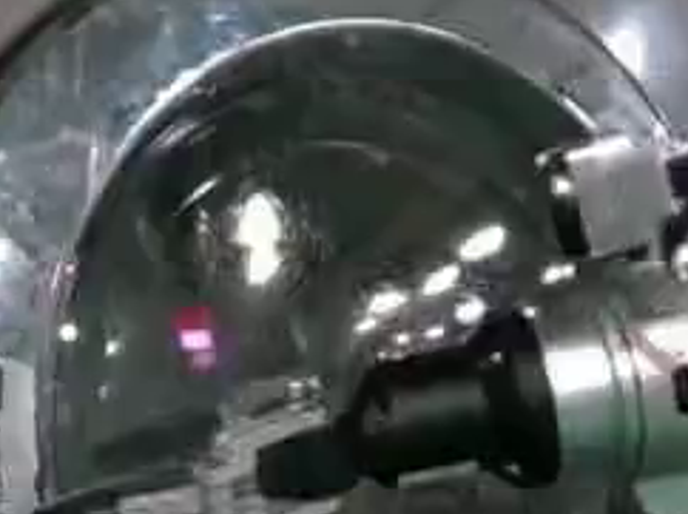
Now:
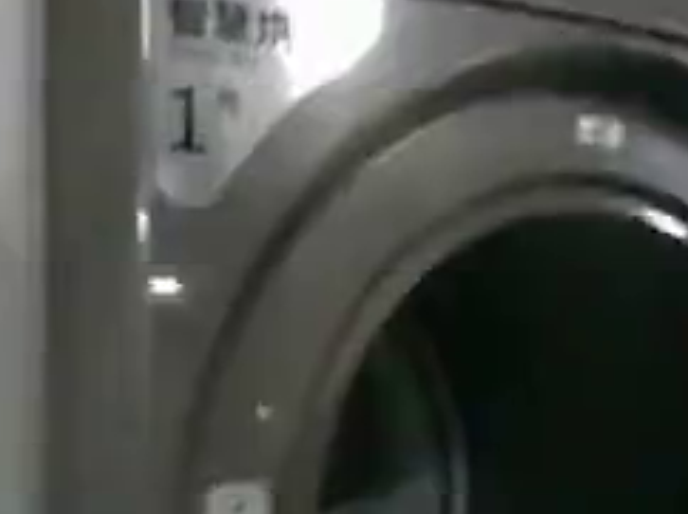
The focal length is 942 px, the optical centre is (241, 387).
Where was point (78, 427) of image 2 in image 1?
out of view
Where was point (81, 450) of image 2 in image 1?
out of view
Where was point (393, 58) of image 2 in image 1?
out of view
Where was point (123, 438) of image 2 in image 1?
out of view
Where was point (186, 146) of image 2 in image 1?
out of view
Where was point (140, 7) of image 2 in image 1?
out of view
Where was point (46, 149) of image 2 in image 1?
out of view
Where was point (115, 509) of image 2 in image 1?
out of view
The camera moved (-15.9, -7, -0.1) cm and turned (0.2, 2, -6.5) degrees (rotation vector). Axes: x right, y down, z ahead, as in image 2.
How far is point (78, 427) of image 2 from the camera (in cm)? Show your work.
Match in image 1: out of view, so can't triangulate
Depth by eye ~ 41.6 cm
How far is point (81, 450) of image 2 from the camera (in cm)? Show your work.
Match in image 1: out of view, so can't triangulate
Depth by eye ~ 41.5 cm
